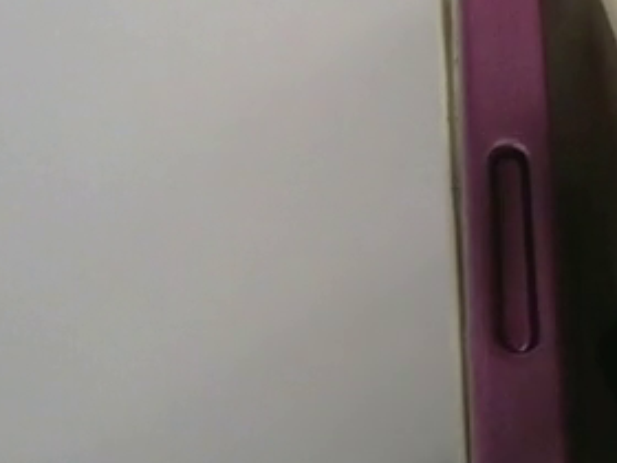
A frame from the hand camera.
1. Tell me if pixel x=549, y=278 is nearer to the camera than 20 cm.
Yes.
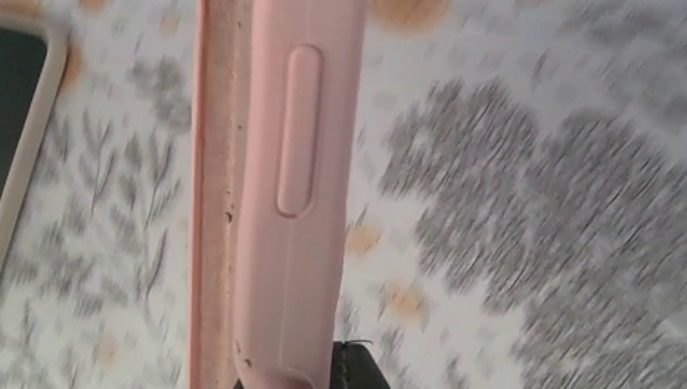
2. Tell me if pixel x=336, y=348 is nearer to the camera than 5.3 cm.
No.
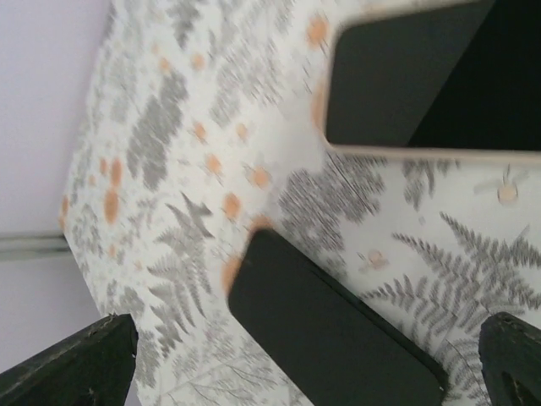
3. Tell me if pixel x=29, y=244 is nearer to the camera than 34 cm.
No.
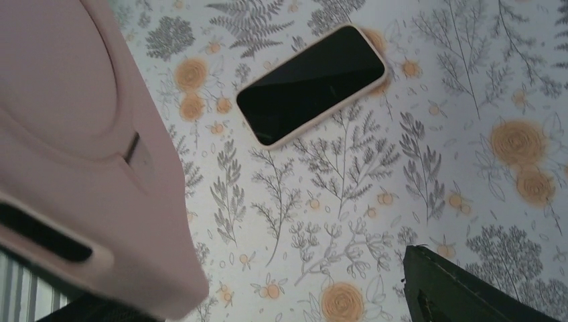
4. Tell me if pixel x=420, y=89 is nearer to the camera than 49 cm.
Yes.
